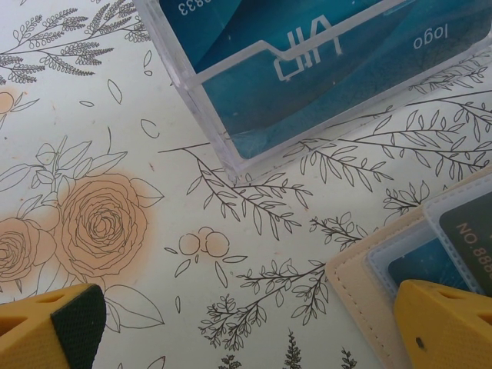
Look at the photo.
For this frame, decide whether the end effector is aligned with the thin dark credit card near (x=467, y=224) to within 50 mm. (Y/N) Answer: N
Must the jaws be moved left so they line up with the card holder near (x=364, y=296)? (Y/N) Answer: N
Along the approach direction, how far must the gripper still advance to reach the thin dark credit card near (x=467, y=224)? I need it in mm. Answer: Around 11 mm to go.
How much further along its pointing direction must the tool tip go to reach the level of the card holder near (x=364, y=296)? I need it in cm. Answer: That'd be 0.6 cm.
